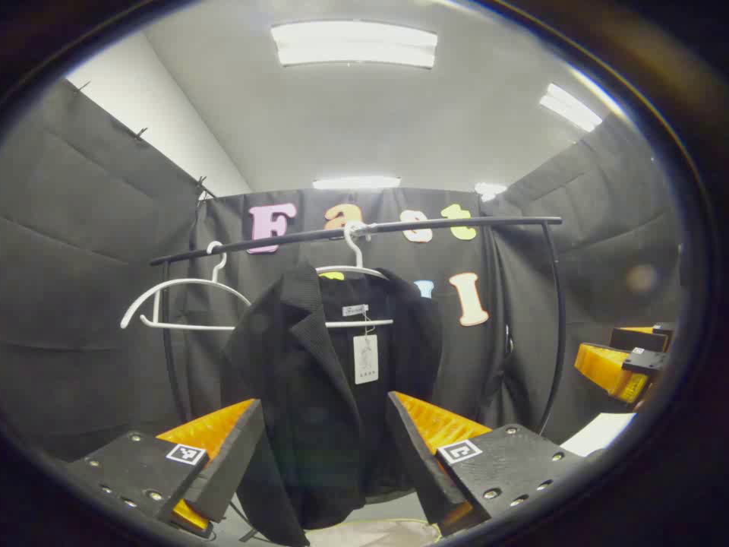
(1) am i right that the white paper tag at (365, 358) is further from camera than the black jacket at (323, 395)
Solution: Yes.
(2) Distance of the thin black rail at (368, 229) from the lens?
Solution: 44.4 cm.
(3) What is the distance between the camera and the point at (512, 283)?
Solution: 102.5 cm.
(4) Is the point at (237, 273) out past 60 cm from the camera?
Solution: Yes.
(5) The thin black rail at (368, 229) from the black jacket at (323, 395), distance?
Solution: 32.4 cm.
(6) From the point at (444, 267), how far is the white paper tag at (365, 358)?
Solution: 91.7 cm.
